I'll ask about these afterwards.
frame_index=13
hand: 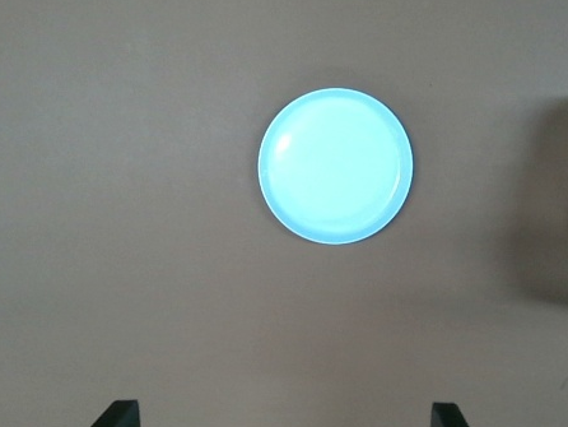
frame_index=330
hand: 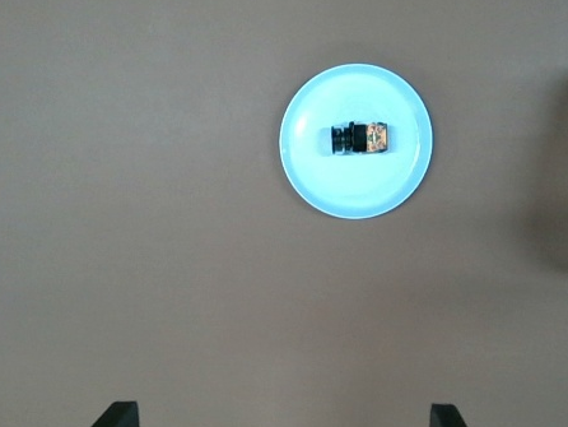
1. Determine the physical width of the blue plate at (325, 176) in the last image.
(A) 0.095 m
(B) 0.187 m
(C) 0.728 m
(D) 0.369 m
B
